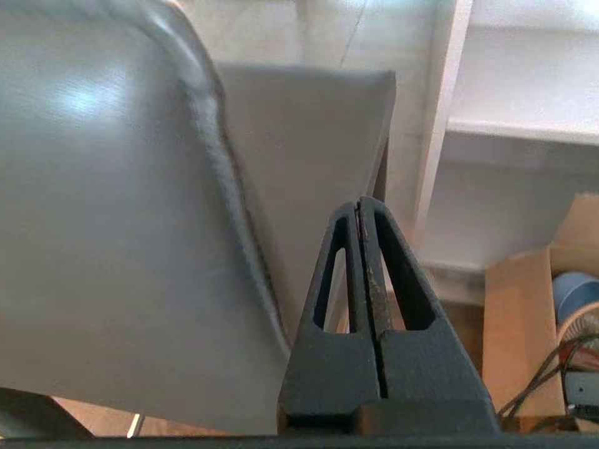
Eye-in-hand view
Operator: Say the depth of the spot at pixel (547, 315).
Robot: 23.9 inches.
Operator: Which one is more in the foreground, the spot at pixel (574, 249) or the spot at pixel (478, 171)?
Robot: The spot at pixel (574, 249).
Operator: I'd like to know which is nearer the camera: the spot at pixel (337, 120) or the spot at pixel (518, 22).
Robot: The spot at pixel (337, 120).
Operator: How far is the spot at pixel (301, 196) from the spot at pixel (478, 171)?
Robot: 30.6 inches.
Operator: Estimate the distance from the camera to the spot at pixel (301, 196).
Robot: 13.5 inches.
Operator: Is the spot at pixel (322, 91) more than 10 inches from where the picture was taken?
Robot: Yes.
